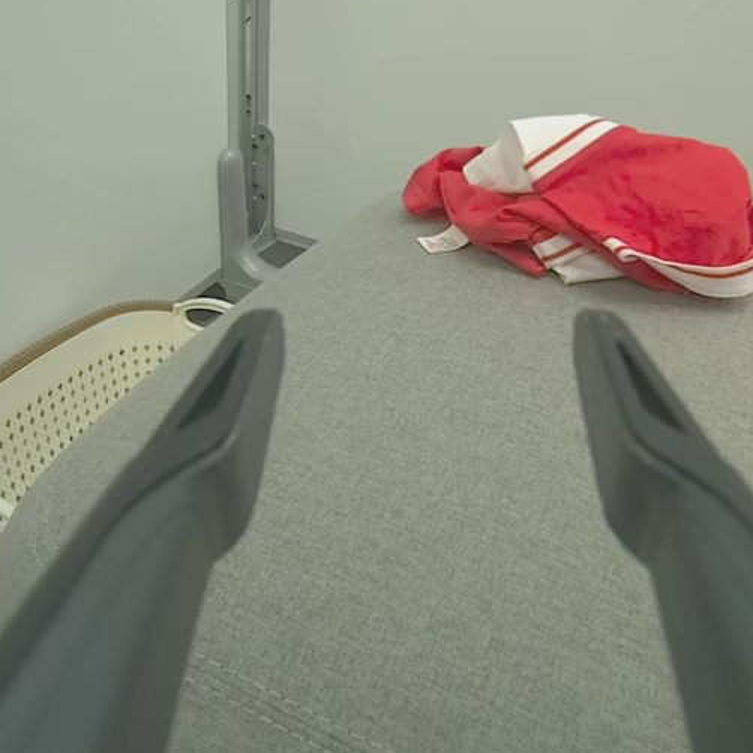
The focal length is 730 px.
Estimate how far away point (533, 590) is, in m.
0.277
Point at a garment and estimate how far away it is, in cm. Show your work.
Pixel: (585, 198)
Opposite edges: (577, 281), (610, 122)
Span in the image = sqrt((610 - 577)^2 + (281 - 122)^2) = 162 px
Actual span: about 10.0 cm
Distance = focal length * actual span / span in the image = 730 * 10.0 / 162 = 45.1 cm
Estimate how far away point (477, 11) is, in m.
0.870
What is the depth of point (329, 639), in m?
0.266
